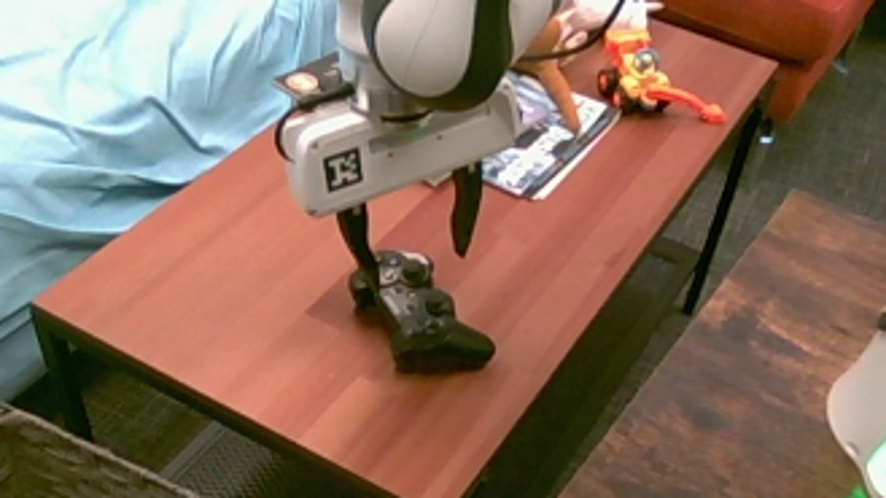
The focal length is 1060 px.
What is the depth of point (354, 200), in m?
0.842
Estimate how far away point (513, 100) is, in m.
0.857
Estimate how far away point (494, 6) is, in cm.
61.9
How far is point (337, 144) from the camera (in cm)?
80.4
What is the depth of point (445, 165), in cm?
86.7
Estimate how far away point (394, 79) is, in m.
0.666
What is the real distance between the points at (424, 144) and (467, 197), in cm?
8.0
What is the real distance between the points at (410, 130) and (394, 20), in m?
0.195
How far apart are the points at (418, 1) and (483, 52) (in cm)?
4.8
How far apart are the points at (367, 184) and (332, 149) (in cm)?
4.7
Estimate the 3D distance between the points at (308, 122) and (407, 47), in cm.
17.4
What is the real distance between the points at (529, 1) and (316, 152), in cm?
21.1
